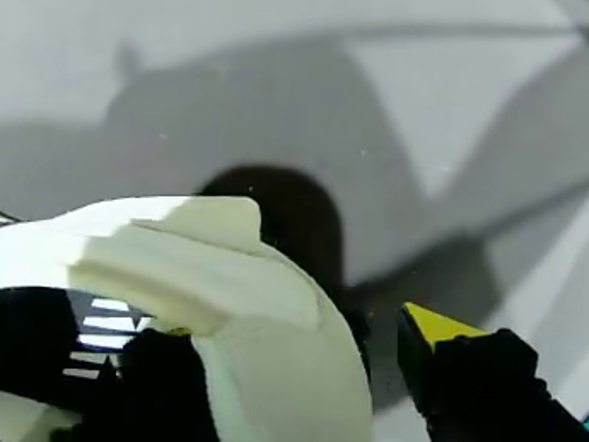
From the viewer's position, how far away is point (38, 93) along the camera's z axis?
13.0 centimetres

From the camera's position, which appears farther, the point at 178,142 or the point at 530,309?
the point at 530,309

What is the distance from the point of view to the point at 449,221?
175mm

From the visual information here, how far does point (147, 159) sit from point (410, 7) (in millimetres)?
153

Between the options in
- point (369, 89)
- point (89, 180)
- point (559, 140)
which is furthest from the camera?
point (559, 140)

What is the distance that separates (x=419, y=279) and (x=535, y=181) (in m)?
0.100

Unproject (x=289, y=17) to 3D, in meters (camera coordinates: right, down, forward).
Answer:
(-0.005, -0.094, 0.150)

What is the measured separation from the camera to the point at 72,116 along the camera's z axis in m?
0.135

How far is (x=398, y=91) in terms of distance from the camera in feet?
0.537

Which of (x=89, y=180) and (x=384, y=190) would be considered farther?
(x=384, y=190)

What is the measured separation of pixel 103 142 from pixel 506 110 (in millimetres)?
213

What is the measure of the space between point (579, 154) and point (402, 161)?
0.153 meters

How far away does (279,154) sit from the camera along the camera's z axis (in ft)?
0.509

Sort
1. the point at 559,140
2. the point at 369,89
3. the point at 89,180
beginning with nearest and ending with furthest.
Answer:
1. the point at 89,180
2. the point at 369,89
3. the point at 559,140

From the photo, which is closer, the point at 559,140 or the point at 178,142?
the point at 178,142

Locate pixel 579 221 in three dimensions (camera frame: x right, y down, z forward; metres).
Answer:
(0.200, 0.006, 0.198)

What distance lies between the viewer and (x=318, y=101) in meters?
0.157

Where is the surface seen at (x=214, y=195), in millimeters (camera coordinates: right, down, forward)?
(-34, -10, 151)

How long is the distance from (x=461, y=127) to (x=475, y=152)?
16 millimetres

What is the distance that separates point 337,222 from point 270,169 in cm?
3.8

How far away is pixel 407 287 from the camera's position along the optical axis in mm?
172

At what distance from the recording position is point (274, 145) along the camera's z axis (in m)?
0.154

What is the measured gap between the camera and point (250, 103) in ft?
0.494
